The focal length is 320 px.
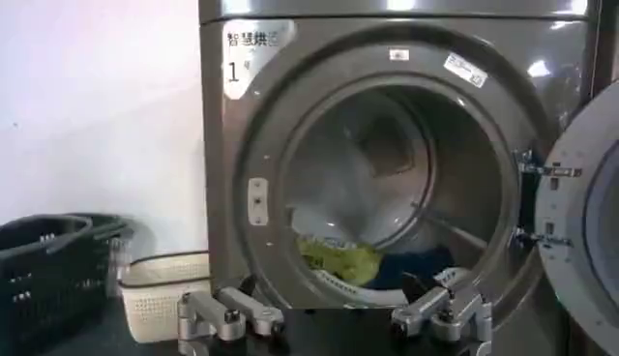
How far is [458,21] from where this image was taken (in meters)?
0.240

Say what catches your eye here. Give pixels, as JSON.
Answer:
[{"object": "clothes", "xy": [340, 259]}]

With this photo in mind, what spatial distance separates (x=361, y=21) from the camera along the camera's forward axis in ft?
0.777
